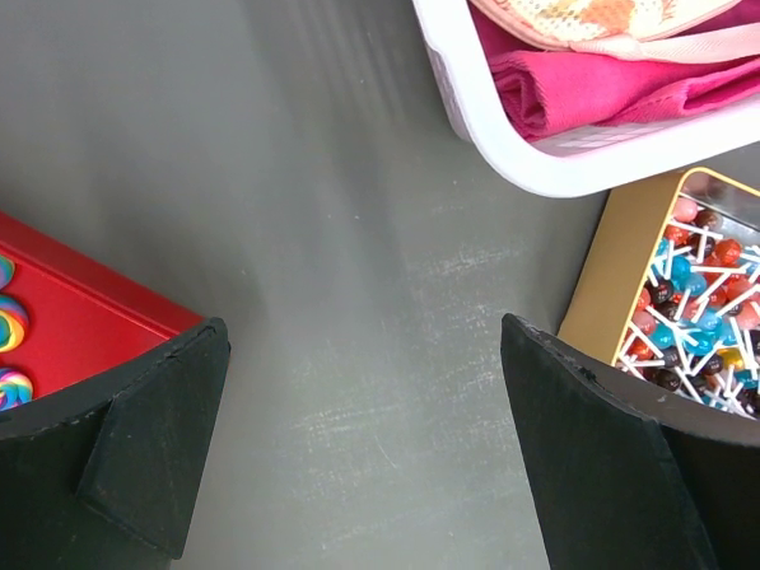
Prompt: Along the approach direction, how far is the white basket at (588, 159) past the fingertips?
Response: 6.1 centimeters

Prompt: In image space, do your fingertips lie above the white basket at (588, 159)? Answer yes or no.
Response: no

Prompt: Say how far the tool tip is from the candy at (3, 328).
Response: 18.6 centimeters

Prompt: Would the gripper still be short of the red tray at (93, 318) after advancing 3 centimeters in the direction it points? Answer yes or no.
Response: yes

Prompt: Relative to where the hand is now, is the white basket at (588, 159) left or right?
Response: right

